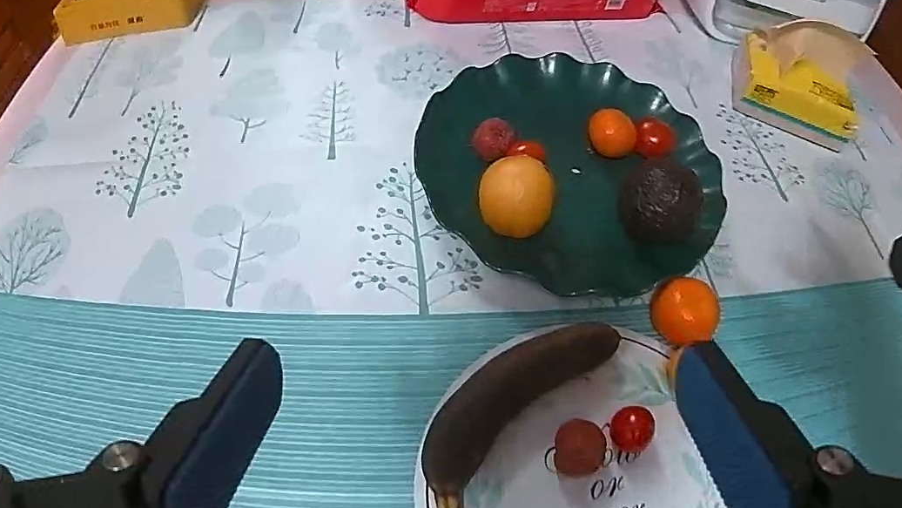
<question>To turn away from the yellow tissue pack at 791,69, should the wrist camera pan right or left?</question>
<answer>left</answer>
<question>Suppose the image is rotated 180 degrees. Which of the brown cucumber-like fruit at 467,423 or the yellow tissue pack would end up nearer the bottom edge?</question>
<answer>the yellow tissue pack</answer>
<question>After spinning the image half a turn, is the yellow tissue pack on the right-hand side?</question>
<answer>no</answer>
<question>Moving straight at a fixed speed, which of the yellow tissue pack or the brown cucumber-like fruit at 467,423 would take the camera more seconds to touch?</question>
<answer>the yellow tissue pack</answer>
